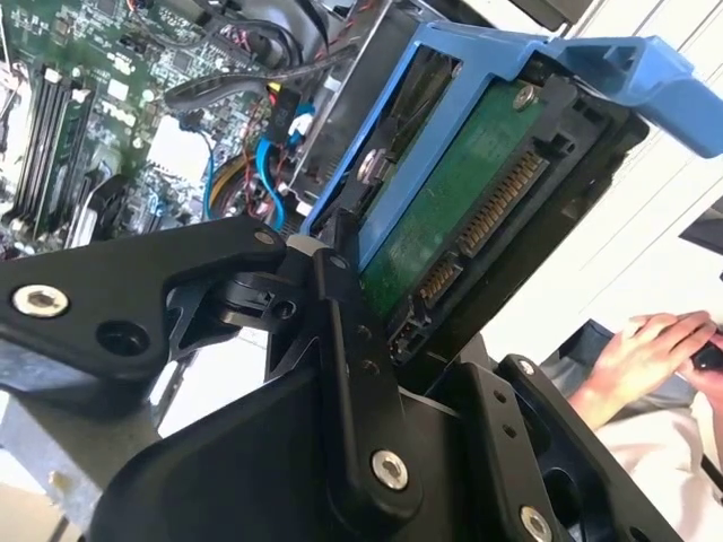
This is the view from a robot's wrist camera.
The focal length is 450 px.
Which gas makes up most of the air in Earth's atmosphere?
Nitrogen
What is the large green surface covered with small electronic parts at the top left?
It is a computer's motherboard.
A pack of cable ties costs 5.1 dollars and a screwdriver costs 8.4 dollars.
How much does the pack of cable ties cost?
The pack of cable ties costs 5.1 dollars.
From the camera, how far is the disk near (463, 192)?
Close to 103 millimetres.
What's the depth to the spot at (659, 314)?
Around 569 millimetres.
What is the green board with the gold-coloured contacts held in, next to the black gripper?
A blue plastic frame
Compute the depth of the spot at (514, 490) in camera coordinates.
About 74 millimetres from the camera.
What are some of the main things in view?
Hard drive, circuit board, cables, gripper, person's hands
